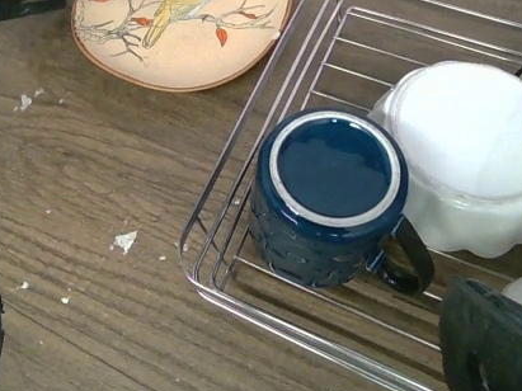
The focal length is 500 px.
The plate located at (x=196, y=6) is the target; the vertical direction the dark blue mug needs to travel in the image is up.
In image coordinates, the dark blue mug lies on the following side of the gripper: right.
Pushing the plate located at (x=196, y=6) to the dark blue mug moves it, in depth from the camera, closer
